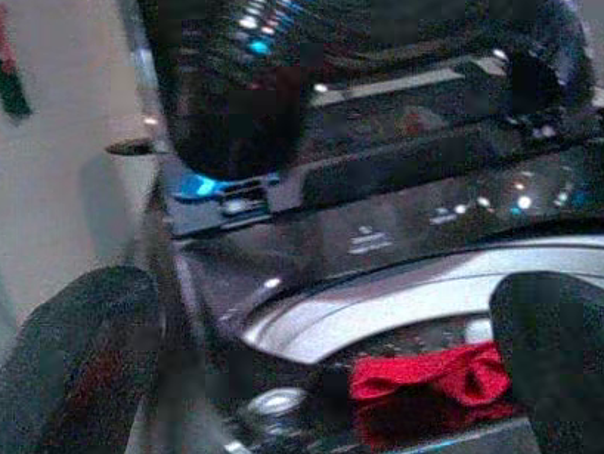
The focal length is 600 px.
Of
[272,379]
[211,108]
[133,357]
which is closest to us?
[133,357]

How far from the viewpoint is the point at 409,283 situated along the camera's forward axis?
0.62 meters

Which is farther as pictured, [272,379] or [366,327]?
[366,327]

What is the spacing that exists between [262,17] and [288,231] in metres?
0.20

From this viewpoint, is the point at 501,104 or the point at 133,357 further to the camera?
the point at 501,104

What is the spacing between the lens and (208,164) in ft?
1.81

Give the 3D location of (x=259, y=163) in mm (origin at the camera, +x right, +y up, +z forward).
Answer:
(-40, 59, 562)

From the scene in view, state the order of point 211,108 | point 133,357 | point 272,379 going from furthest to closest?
1. point 211,108
2. point 272,379
3. point 133,357

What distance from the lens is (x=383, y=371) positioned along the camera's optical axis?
279mm

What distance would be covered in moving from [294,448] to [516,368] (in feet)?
0.53

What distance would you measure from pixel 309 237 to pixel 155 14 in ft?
0.82

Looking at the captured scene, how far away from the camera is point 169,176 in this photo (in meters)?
0.55

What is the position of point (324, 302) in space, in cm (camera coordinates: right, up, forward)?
(2.2, -7.5, 60.0)

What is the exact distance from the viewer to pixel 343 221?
1.988 feet

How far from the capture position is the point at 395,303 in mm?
609

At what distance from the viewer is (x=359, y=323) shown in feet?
1.96

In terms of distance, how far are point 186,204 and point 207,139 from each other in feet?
0.21

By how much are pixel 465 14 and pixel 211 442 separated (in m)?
0.47

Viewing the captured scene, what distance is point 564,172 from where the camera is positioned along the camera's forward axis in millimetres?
642

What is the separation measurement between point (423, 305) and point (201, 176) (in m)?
0.25

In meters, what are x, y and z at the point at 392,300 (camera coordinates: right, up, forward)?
(0.091, -0.075, 0.611)

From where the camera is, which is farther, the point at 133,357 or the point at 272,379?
the point at 272,379

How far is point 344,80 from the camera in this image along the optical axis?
1.852 feet
